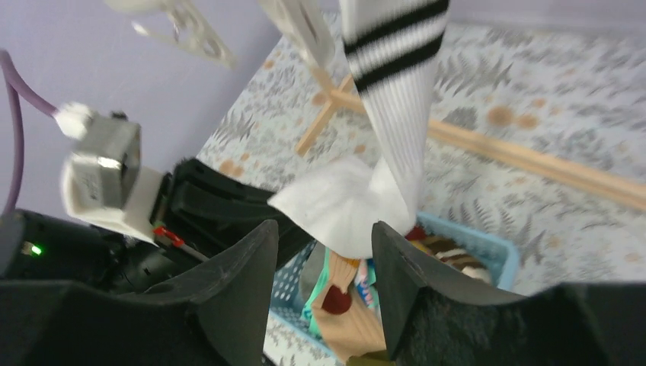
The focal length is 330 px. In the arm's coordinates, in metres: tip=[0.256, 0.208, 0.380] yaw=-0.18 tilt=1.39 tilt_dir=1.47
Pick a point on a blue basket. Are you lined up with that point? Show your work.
Blue basket: at (494, 251)
Going straight down, the gripper lands at: (439, 318)
Gap right in the image: about 0.084 m
Gap up in the image: about 0.068 m
Image right, in the arm's axes = (cos(yaw), sin(yaw)) = (cos(-0.18), sin(-0.18)) = (0.984, -0.179)
Image up, in the arm's axes = (-sin(yaw), cos(yaw)) = (0.179, 0.984)
Move = gap right * image right + gap up * image up = 0.084 * (0.984, -0.179) + 0.068 * (0.179, 0.984) = (0.095, 0.052) m
New position = tip + move = (0.256, 0.208) + (0.095, 0.052) = (0.351, 0.260) m
Length of the move = sqrt(0.095^2 + 0.052^2) = 0.108 m
Lined up (within 0.02 m)? 0.108 >= 0.02, so no
